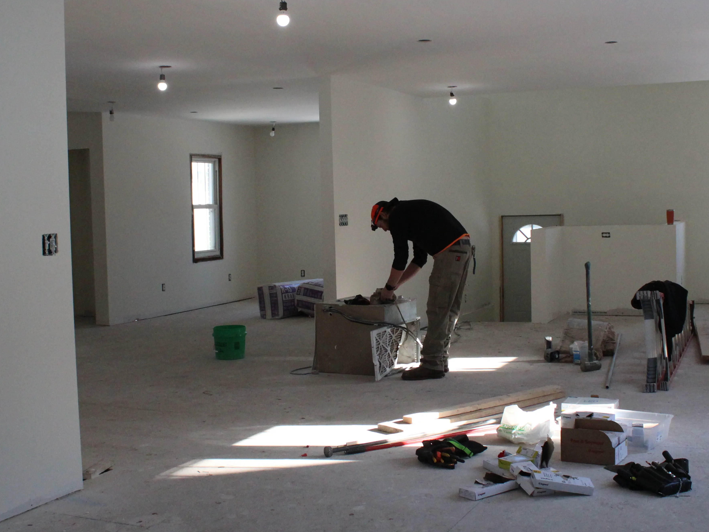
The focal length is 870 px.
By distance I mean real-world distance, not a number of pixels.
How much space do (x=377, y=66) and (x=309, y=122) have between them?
5.60 m

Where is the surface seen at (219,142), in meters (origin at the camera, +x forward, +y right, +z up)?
(13.13, -2.05, 1.87)

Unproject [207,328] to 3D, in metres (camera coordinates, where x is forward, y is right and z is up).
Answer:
(10.34, -1.74, -0.74)

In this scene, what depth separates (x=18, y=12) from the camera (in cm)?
401

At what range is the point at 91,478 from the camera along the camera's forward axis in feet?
14.9

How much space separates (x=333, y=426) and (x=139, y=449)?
3.89 ft

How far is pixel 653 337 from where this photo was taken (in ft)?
20.0

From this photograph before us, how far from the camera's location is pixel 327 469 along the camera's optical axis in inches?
180

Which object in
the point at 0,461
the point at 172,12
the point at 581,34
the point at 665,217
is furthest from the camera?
the point at 665,217

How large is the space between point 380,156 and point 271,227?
15.8 feet

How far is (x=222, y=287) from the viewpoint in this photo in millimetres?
13283

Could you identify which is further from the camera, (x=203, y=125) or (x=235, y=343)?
(x=203, y=125)

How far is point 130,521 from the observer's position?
154 inches

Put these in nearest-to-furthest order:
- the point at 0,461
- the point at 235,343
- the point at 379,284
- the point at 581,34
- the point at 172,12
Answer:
1. the point at 0,461
2. the point at 172,12
3. the point at 581,34
4. the point at 235,343
5. the point at 379,284

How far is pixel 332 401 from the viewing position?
242 inches

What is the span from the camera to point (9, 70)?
13.0 feet

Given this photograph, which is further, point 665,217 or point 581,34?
point 665,217

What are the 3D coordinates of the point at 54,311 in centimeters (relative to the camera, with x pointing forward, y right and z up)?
(419, -145, -22)

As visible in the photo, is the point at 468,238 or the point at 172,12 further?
the point at 468,238

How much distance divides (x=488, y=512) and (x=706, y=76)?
7.41 meters

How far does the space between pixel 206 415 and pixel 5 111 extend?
2637 mm

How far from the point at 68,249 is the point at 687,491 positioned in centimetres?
317

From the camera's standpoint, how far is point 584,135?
42.3ft
